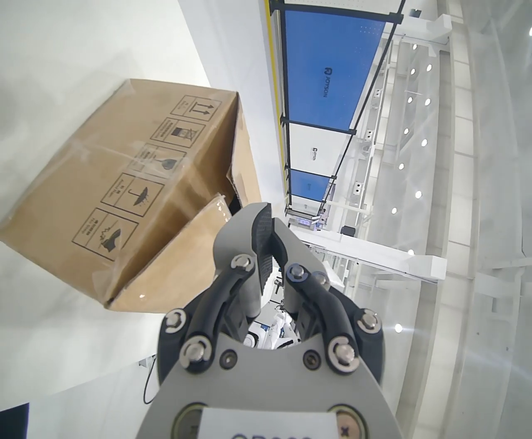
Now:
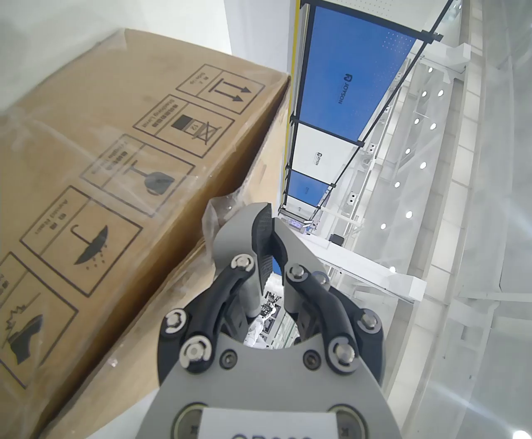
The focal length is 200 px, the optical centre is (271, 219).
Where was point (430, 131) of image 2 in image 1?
[425, 107]
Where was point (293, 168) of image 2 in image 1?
[292, 167]
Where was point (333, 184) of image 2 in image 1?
[334, 176]
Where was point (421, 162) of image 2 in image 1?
[422, 140]
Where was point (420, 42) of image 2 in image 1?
[390, 24]
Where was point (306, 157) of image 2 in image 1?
[302, 154]
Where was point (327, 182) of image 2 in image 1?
[328, 175]
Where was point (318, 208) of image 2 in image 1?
[323, 202]
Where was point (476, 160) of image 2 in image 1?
[476, 128]
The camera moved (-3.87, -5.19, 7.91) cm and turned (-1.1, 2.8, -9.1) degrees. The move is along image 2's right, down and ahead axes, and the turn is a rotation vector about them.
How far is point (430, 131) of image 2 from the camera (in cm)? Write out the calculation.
In image 1: (425, 107)
Lens distortion: too large to triangulate
Estimated depth ≈ 783.0 cm
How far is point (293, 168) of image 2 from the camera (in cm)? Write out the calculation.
In image 1: (292, 167)
Lens distortion: small
With the camera's turn undone = (292, 167) rotated by (1.1, -2.8, 9.1) degrees = (291, 166)
Disparity in x = 291 − 293 = -2 px, too small to triangulate
Estimated depth ≈ 428.2 cm
